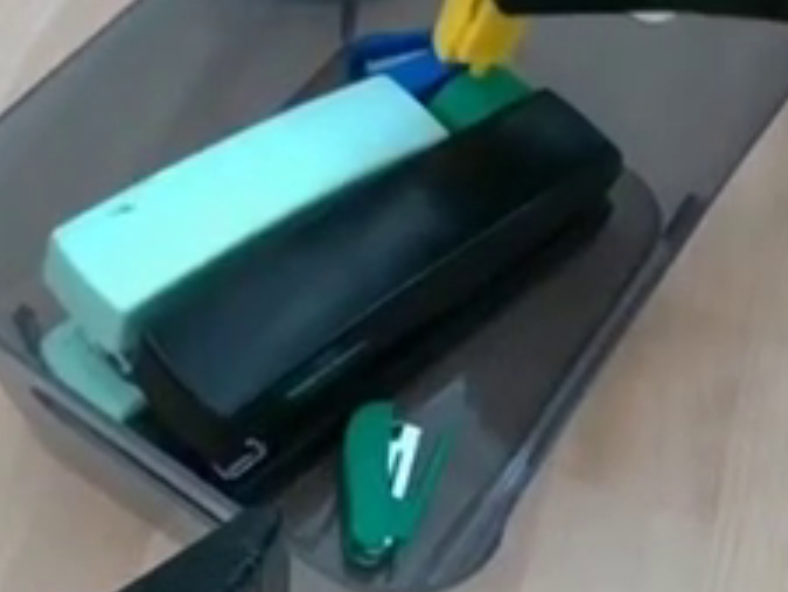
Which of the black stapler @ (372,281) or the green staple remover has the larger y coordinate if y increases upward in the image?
The black stapler
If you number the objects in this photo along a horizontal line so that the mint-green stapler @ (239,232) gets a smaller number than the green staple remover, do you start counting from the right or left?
Left
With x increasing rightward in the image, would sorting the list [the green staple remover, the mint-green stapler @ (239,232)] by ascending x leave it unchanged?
No
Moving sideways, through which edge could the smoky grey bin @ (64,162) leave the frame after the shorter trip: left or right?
Left
